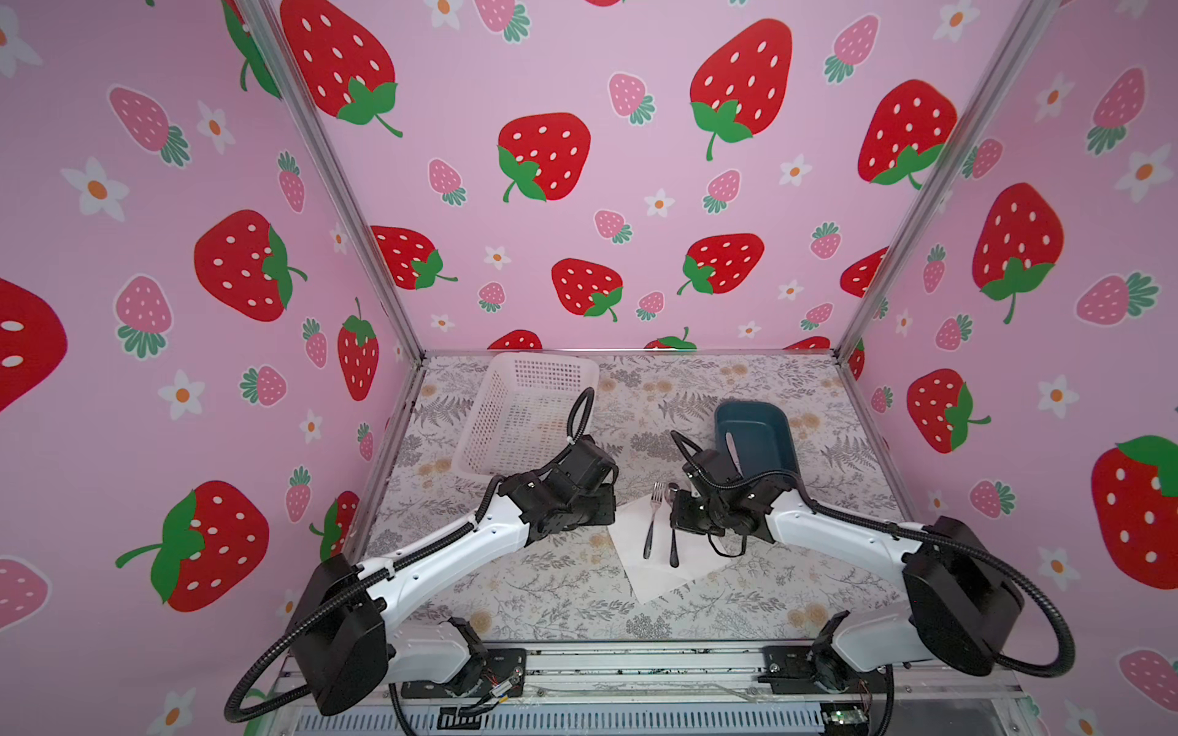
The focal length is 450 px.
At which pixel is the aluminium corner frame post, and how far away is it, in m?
(411, 321), 1.194 m
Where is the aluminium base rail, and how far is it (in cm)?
(571, 688), 74.5 cm
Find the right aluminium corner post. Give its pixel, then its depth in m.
(904, 266), 1.036 m
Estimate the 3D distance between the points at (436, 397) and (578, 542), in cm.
53.7
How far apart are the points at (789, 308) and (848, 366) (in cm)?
27.2
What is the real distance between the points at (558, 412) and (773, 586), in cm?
59.9
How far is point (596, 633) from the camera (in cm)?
79.7
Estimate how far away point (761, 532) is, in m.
0.618
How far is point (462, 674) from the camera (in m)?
0.649
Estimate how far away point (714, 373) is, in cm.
120.6
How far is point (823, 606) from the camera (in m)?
0.826
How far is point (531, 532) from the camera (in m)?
0.555
